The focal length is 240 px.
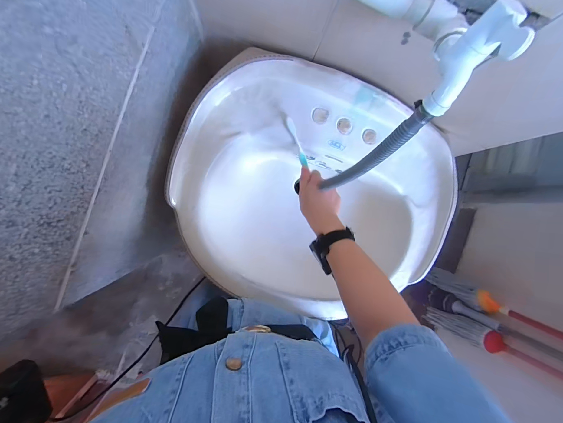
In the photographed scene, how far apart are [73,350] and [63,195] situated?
1.364 meters

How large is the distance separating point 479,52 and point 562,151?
1.088 metres

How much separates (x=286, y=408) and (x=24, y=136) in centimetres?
30.1

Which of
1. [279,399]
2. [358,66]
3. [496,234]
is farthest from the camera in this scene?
[496,234]

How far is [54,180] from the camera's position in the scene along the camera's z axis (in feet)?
0.802

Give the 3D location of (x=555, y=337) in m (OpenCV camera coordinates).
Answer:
(0.850, 0.388, 0.749)

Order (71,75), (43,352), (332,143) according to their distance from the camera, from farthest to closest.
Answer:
(43,352), (332,143), (71,75)

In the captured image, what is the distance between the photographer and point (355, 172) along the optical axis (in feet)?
1.187

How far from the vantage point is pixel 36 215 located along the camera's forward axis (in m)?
0.237

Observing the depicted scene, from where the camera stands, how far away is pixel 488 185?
1.196 meters

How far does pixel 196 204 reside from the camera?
0.452m

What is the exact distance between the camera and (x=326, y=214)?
0.425m

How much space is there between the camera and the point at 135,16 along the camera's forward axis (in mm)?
278

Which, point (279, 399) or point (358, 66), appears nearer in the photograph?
point (279, 399)

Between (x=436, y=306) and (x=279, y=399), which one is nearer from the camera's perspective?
(x=279, y=399)

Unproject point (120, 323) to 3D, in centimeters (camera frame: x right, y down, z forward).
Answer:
(-76.2, 52.9, 114.4)

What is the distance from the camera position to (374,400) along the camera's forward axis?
0.225 metres

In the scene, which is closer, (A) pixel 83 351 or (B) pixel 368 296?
(B) pixel 368 296

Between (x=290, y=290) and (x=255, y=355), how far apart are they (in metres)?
0.373

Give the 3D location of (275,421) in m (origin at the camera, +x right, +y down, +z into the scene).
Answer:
(-0.004, 0.151, 0.174)

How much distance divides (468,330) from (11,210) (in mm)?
1301

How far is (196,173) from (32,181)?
238 millimetres

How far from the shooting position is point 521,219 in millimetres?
949
